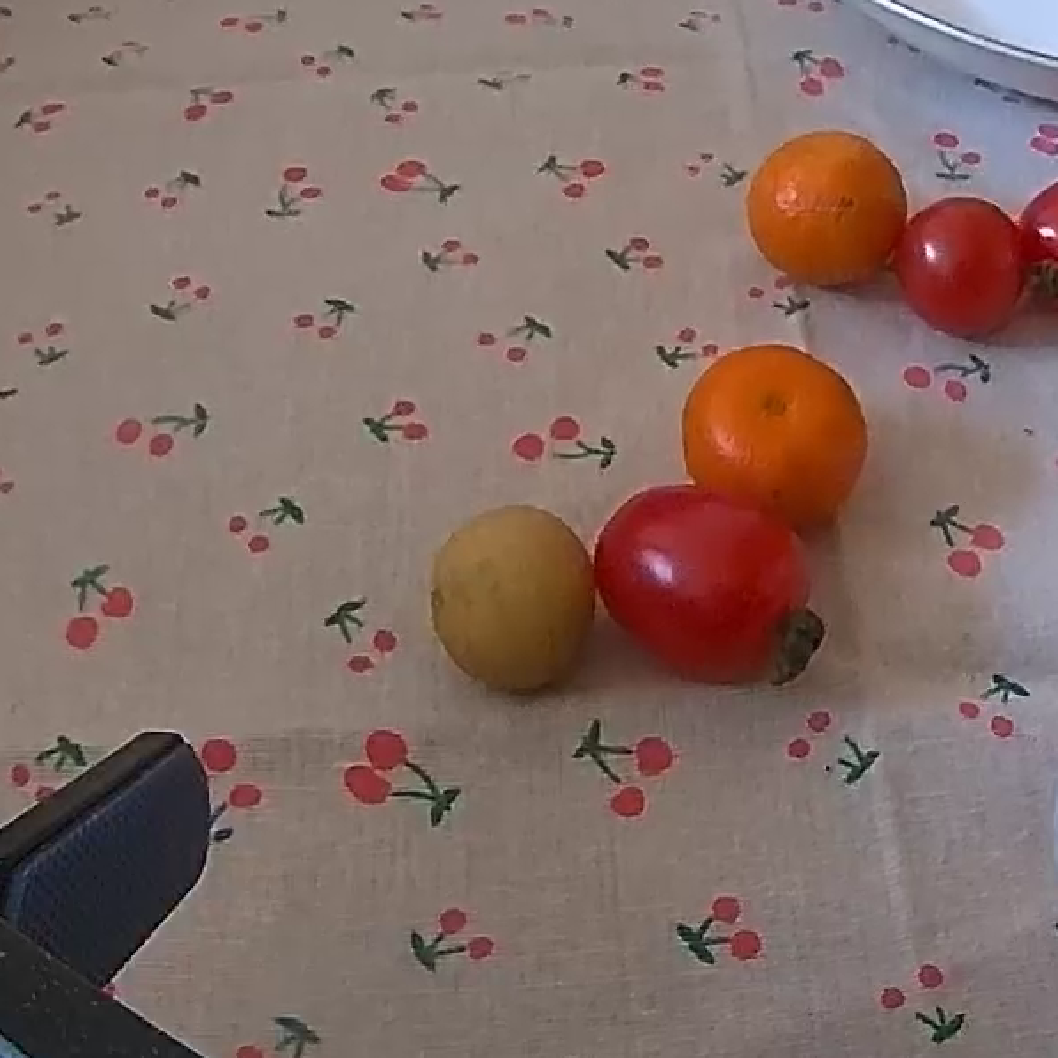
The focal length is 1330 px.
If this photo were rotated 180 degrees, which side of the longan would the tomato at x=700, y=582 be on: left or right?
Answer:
left
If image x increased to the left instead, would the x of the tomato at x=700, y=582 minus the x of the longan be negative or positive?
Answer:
negative
